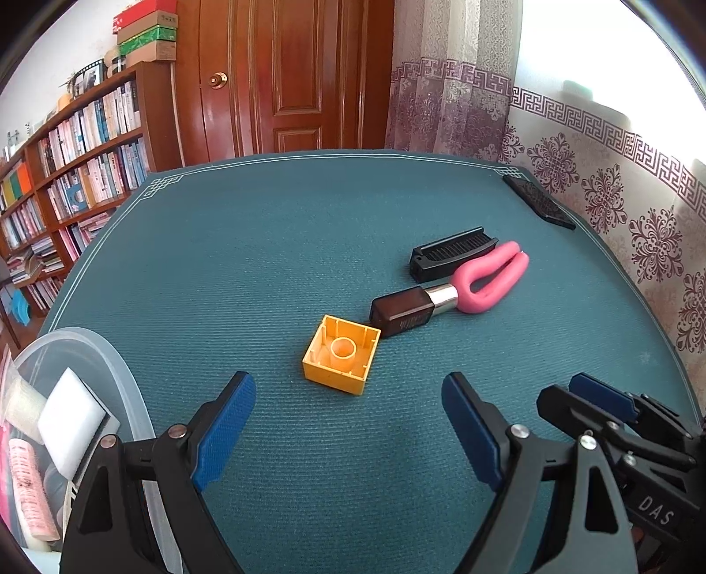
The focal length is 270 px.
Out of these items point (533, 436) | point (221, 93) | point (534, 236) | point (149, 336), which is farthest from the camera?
point (221, 93)

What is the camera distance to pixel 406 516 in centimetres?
9.4

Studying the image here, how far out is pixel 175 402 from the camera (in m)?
0.12

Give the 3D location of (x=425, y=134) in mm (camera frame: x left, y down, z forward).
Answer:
(-167, -363, 488)

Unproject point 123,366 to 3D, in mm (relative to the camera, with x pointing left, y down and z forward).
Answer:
(115, 33, 100)

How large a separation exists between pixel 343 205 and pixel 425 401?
0.21 metres

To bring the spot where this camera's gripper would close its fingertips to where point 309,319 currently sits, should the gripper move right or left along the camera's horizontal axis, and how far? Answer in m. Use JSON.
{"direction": "left", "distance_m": 0.024}

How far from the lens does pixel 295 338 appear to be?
0.528ft

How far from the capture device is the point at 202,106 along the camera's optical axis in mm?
739

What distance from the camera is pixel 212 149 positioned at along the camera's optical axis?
0.88 m

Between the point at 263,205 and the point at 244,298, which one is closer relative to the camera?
the point at 244,298

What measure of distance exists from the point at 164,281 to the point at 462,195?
0.36 meters

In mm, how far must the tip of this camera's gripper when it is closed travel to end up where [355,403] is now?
19

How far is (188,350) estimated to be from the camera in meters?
0.15

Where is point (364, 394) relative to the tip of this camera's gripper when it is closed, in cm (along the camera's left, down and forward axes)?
(-0.9, 1.5, 0.8)

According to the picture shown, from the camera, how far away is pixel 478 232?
22.6 cm

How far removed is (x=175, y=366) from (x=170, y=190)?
32.3 cm

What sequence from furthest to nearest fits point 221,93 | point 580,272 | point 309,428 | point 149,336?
1. point 221,93
2. point 580,272
3. point 149,336
4. point 309,428

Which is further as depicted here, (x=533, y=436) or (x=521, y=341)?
(x=521, y=341)

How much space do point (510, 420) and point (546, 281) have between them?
0.16m

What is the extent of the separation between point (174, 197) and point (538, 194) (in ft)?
1.91

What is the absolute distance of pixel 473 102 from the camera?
39.0 centimetres

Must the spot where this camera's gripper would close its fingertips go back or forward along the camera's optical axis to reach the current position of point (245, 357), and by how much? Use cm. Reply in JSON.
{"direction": "forward", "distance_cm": 1.9}

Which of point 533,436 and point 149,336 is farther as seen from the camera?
point 149,336

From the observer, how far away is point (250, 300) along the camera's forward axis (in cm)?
18.1

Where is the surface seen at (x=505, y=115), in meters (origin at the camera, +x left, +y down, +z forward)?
(-0.338, -0.401, 0.403)

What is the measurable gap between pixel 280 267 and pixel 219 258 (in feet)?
0.19
